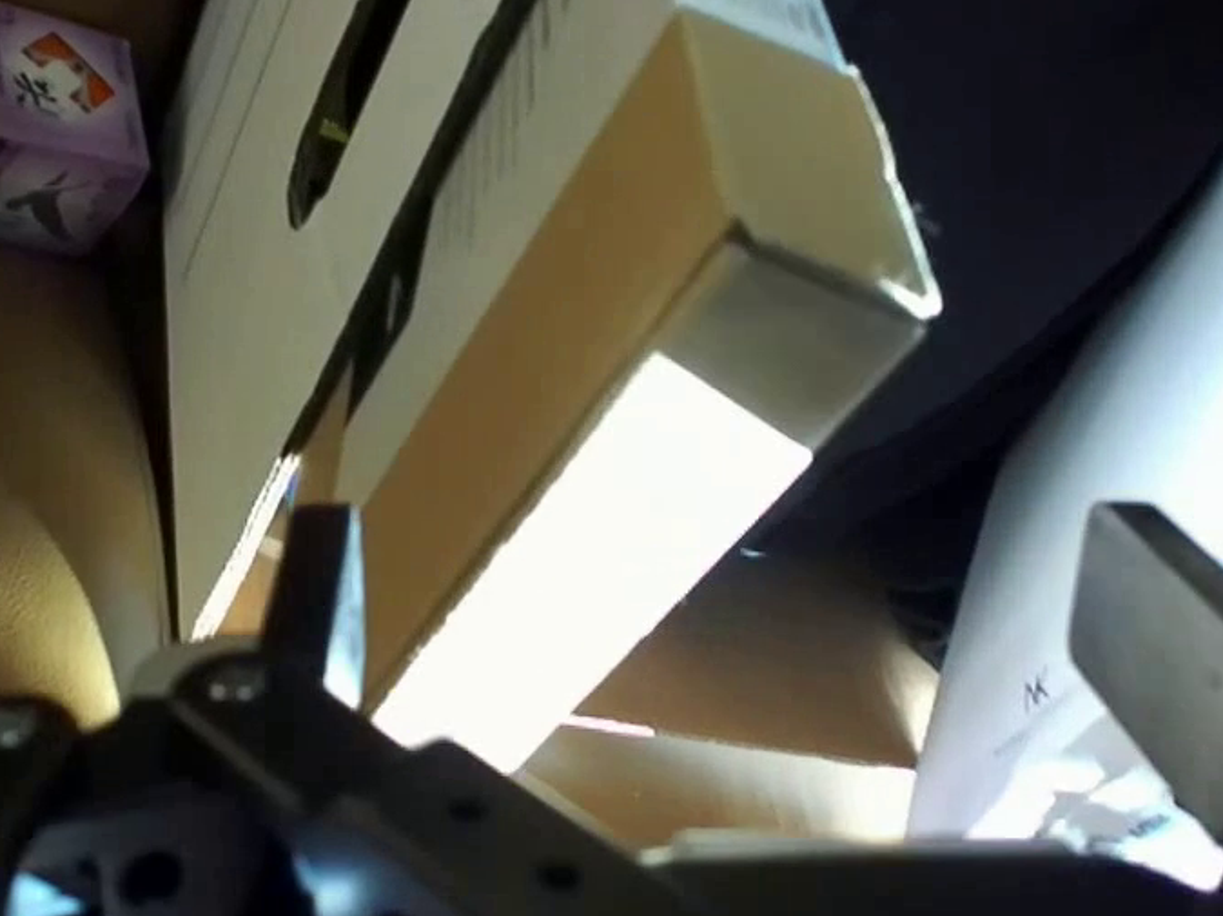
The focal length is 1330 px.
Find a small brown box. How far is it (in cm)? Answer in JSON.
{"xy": [559, 256], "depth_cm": 19.1}
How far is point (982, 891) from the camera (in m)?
0.092
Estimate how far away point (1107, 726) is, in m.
0.301
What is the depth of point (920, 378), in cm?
40.5
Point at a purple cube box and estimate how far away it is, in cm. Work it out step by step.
Position in the image: (33, 127)
Edges: (7, 242), (54, 16)
Apparent span = √((54 − 7)² + (242 − 16)²) = 231 px
Actual span ≈ 8.2 cm
Distance = focal length × actual span ÷ apparent span = 1330 × 8.2 ÷ 231 = 47.2 cm
